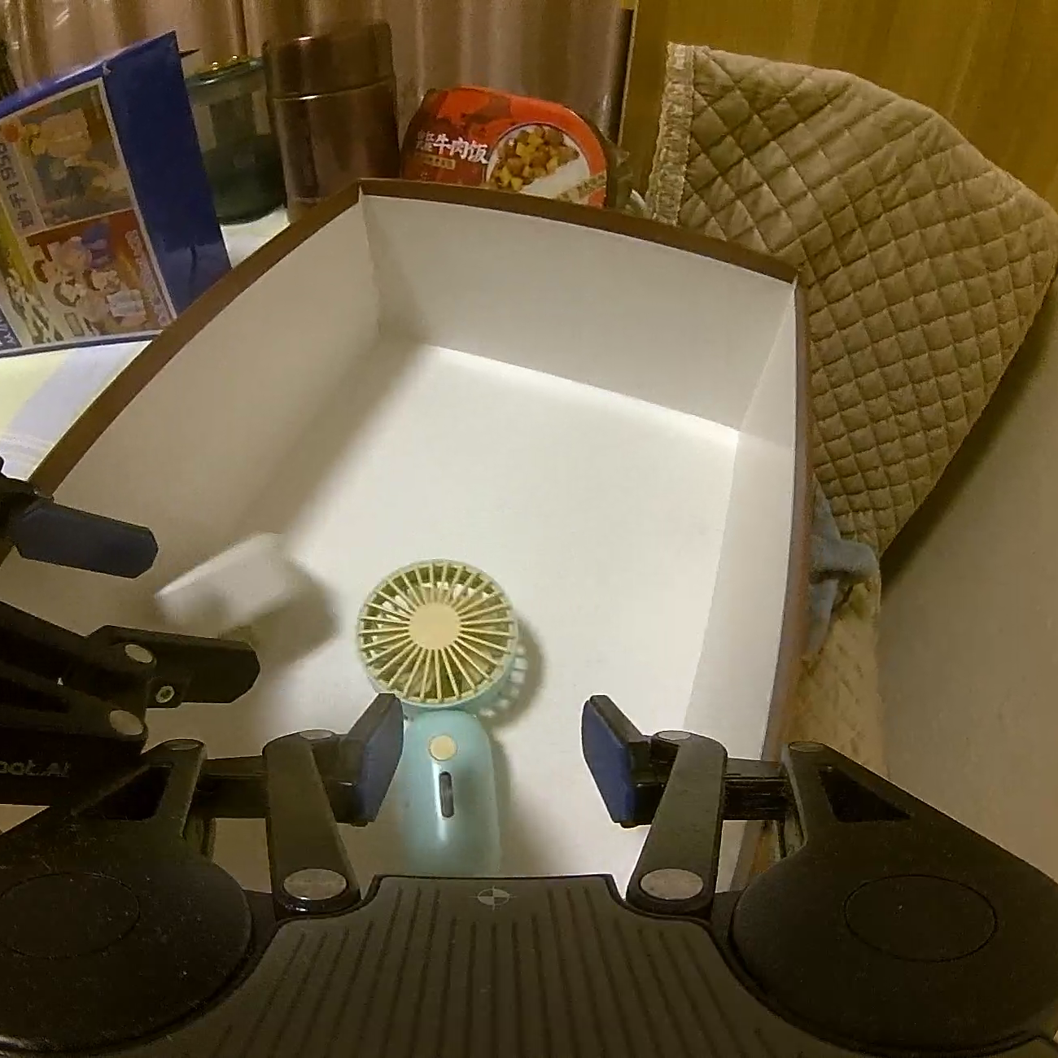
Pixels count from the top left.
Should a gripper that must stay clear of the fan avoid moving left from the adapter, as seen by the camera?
no
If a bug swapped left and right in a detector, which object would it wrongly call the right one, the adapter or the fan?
the adapter
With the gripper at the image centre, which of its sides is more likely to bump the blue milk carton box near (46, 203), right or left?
left
